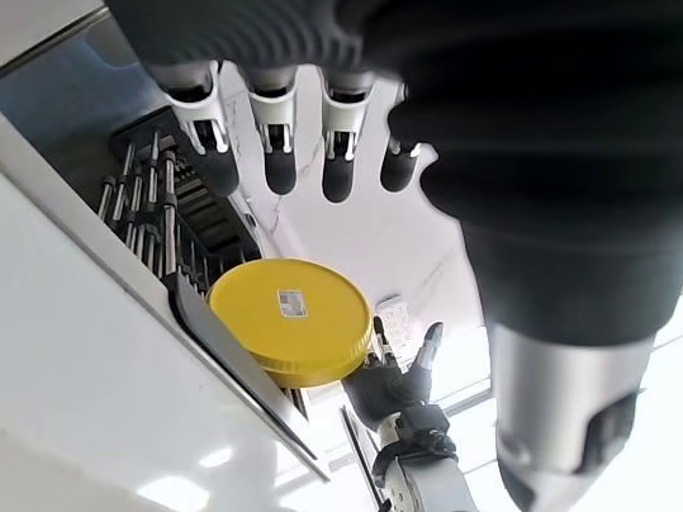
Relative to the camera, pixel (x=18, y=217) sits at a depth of 11.6 cm.
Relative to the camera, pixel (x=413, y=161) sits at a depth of 17.1 cm.
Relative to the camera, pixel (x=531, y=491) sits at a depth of 8.4 cm.
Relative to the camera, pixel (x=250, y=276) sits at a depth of 46.1 cm.
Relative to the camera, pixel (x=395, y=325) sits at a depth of 105.6 cm.
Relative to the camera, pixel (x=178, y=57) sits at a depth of 7.2 cm.
